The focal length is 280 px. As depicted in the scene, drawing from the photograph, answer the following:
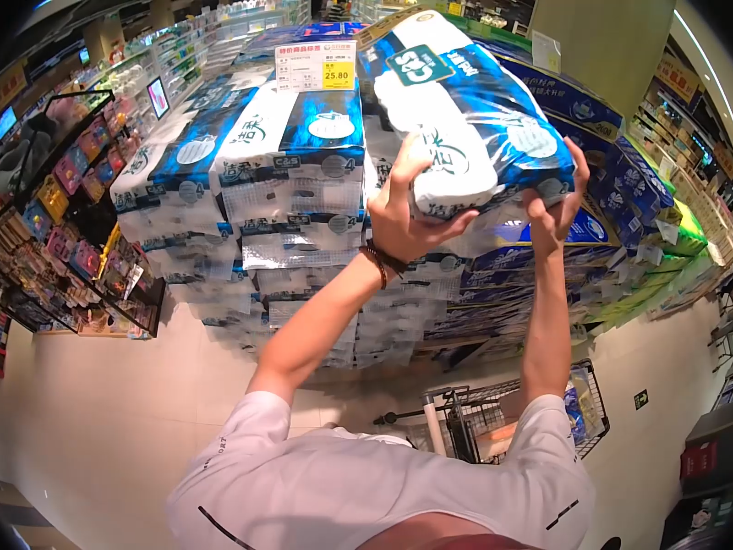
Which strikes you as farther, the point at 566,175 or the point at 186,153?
the point at 186,153

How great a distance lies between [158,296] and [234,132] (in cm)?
174.7

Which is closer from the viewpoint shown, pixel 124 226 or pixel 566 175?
pixel 566 175

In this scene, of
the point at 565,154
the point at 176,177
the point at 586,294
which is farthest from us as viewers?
the point at 586,294

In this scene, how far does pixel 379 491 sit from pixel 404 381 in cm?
134.4

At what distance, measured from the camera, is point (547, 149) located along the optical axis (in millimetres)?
247

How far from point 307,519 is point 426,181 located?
0.34m

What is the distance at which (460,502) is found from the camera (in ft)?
0.62

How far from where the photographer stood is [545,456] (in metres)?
0.25

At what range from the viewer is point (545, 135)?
0.26m

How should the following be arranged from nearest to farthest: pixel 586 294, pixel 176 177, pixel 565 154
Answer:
pixel 565 154, pixel 176 177, pixel 586 294

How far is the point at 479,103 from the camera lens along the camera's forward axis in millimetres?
286

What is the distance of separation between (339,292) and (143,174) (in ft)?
1.16

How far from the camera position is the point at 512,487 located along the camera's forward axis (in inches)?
8.12

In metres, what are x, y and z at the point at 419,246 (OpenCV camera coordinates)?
(0.062, -0.034, 0.328)

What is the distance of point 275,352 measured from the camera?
36.9 centimetres

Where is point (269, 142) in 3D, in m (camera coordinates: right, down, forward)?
(-0.129, -0.178, 0.333)

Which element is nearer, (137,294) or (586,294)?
(586,294)

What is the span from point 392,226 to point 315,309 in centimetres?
15.4

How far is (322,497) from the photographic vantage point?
0.619ft

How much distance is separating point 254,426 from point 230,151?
13.77 inches

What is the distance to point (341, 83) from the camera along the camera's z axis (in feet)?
1.40

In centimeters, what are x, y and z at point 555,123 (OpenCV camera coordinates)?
(47.6, -39.1, 51.9)
